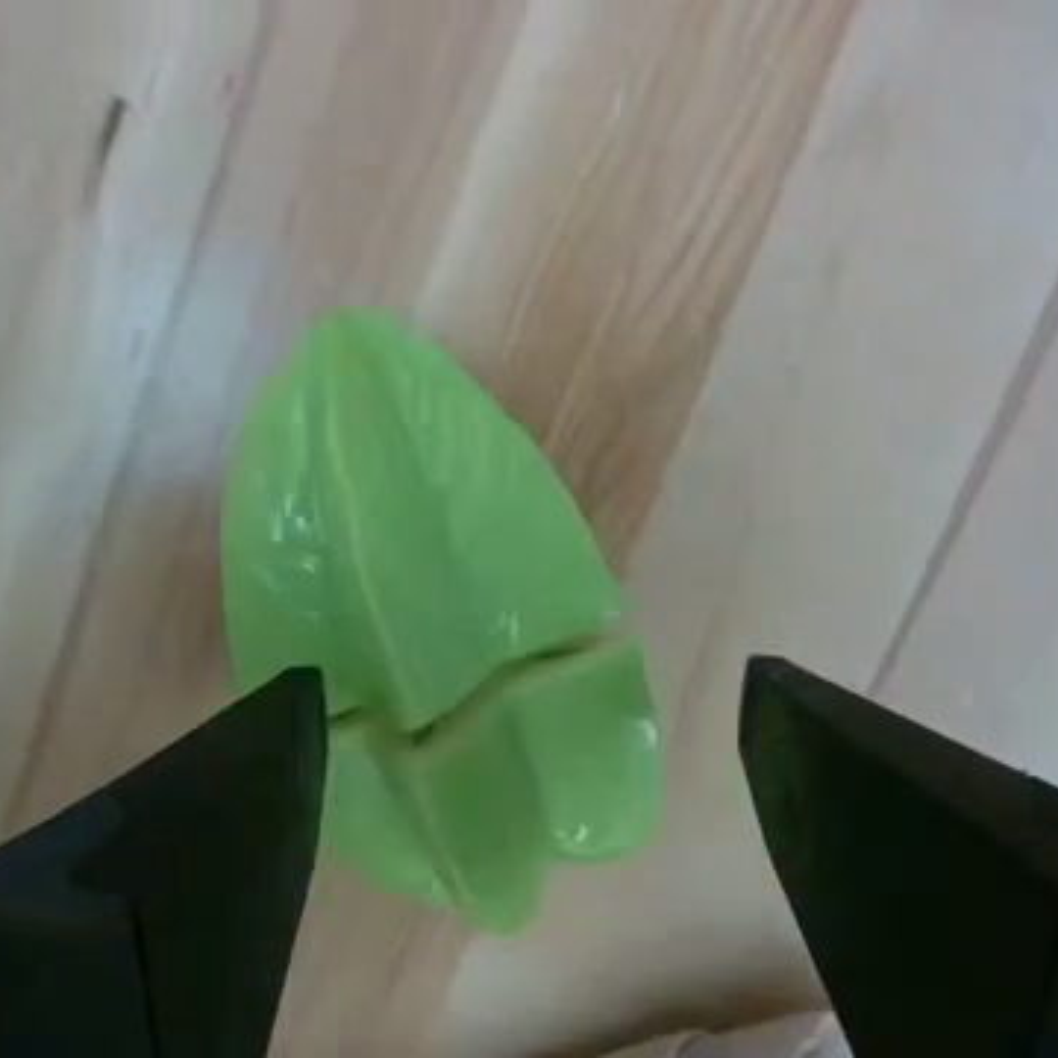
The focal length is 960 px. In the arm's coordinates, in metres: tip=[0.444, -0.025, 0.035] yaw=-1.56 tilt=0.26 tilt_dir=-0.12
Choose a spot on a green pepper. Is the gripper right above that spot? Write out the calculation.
Green pepper: pixel (430, 624)
Going straight down, the gripper lands at: (526, 696)
Gap right in the picture ≈ -0.011 m
Gap up in the picture ≈ 0.008 m
Picture right, in the arm's axes = (cos(yaw), sin(yaw)) = (cos(-1.56), sin(-1.56)) = (0.011, -1.000)
Picture up, in the arm's axes = (-sin(yaw), cos(yaw)) = (1.000, 0.011)
Move = gap right × picture right + gap up × picture up = -0.011 × (0.011, -1.000) + 0.008 × (1.000, 0.011) = (0.008, 0.011) m
Goal = tip + move = (0.444, -0.025) + (0.008, 0.011) = (0.452, -0.014) m
Length of the move = √(0.008² + 0.011²) = 0.014 m
Lined up (within 0.02 m)? 0.014 < 0.02, so yes
